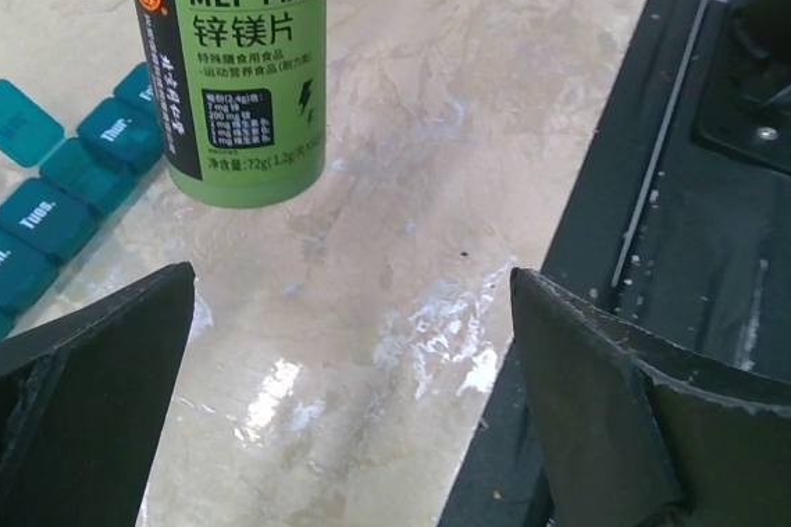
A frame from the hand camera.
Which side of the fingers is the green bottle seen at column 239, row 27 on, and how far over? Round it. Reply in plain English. My estimate is 1 inch left.
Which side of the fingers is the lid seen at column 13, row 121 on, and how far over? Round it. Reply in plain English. My estimate is 7 inches left.
